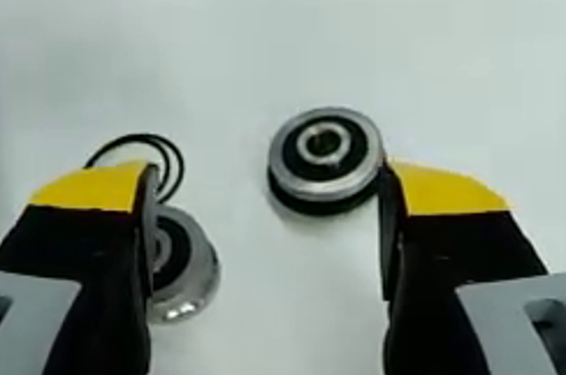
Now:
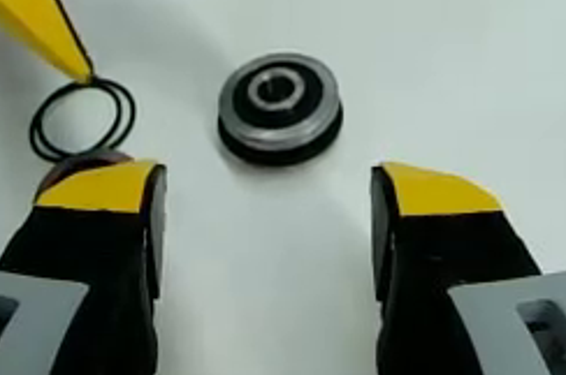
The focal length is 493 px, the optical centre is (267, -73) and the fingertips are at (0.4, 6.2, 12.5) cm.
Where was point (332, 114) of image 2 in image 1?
[377, 165]
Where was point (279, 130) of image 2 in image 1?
[328, 183]
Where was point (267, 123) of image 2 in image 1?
[317, 176]
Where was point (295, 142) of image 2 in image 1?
[344, 193]
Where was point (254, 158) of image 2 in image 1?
[304, 209]
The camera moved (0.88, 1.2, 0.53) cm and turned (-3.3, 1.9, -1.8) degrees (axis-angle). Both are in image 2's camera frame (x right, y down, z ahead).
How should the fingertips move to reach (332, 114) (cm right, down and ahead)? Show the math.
Match in image 1: (377, 165)
Lens distortion: too large to triangulate
Depth by eye: about 15.2 cm
Right of the camera: about 2.1 cm
Down from the camera: about 6.1 cm
Offset = (right, down, depth) - fingertips = (2.1, 6.1, 15.2) - (0.4, 6.2, 12.5) = (1.7, -0.1, 2.7) cm
Is that point where the fingertips would close? no
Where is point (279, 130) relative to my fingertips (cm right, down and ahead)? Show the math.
Match in image 1: (328, 183)
Lens distortion: too large to triangulate
Depth by eye: about 14.7 cm
Right of the camera: about 0.4 cm
Down from the camera: about 6.5 cm
Offset = (right, down, depth) - fingertips = (0.4, 6.5, 14.7) - (0.4, 6.2, 12.5) = (0.0, 0.3, 2.2) cm
Is that point where the fingertips would close? no
